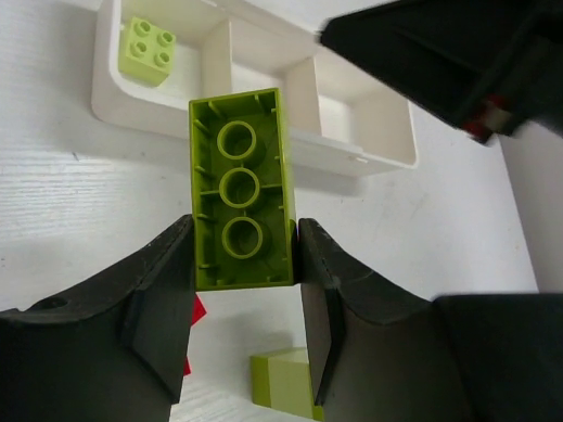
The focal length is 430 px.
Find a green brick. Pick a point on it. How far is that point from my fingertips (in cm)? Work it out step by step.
Where the fingertips would meet: pixel (255, 225), depth ≈ 14.9 cm
Green brick: pixel (240, 173), depth ≈ 13.9 cm
Forward = object depth - fingertip depth = 13.9 - 14.9 = -1.0 cm
Right of the fingertips ≈ -0.5 cm
Down from the fingertips ≈ -1.8 cm
Total distance = sqrt(forward^2 + right^2 + down^2) = sqrt((-1.0)^2 + (-0.5)^2 + (-1.8)^2) = 2.1 cm
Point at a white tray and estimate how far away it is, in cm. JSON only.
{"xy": [350, 125], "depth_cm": 43.3}
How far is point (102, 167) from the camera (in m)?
0.26
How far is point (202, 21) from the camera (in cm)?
30.0
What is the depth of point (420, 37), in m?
0.19
